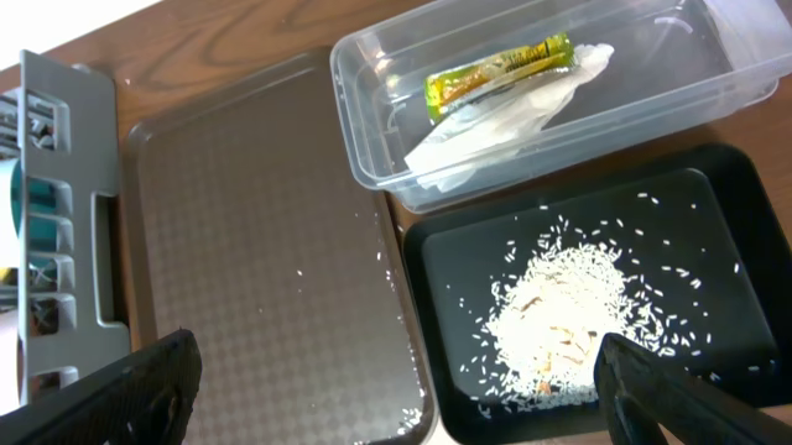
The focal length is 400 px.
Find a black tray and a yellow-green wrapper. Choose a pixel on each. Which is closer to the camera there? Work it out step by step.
Black tray: pixel (722, 234), depth ~ 32.1 cm
Yellow-green wrapper: pixel (524, 61), depth ~ 35.4 cm
Comparison: 32.1 < 35.4
Answer: black tray
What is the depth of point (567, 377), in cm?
33.0
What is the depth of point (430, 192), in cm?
35.0
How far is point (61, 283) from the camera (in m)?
0.397
